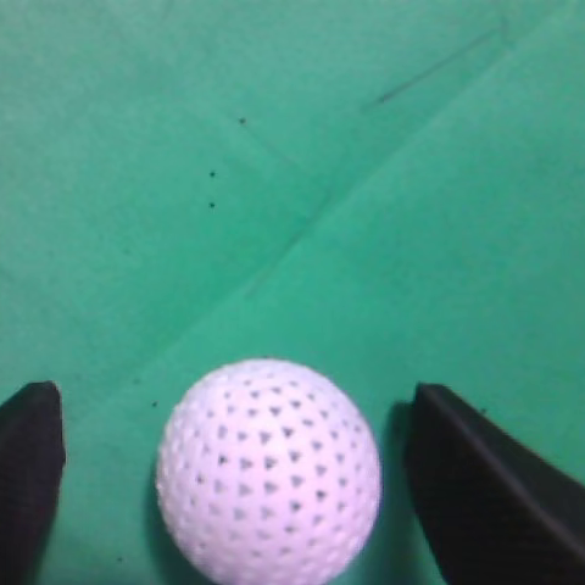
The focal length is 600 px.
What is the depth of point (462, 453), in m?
0.10
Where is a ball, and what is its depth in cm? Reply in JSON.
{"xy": [267, 480], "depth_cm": 9.4}
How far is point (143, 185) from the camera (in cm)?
12.2
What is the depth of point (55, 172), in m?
0.12
